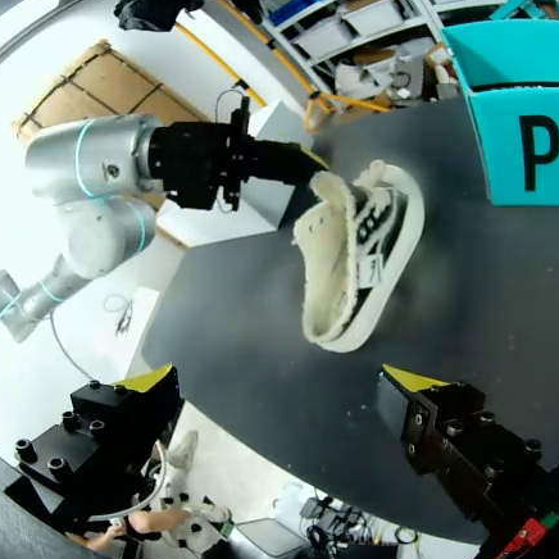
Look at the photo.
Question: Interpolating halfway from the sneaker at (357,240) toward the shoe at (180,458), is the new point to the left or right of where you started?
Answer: left

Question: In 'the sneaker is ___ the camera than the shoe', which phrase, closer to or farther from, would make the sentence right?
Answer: closer to

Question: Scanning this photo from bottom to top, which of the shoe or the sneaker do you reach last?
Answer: the sneaker

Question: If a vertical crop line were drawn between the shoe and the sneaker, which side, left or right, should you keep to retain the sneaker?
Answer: right

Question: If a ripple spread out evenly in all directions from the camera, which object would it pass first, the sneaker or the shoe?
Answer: the sneaker

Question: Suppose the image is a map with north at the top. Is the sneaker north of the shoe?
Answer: yes

